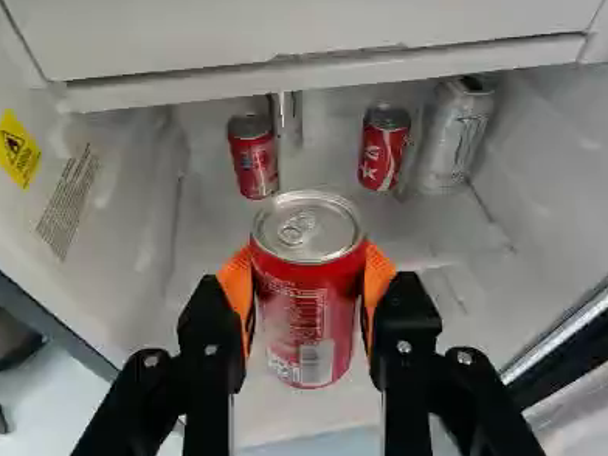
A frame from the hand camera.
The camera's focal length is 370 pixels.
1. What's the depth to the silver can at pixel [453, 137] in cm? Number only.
41
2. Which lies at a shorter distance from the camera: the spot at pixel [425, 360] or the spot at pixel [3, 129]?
spot at pixel [425, 360]
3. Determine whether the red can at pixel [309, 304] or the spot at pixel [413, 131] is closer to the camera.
red can at pixel [309, 304]
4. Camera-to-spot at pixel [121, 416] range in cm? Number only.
11
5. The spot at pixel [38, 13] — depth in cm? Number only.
17
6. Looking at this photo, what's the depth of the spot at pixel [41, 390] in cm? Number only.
72
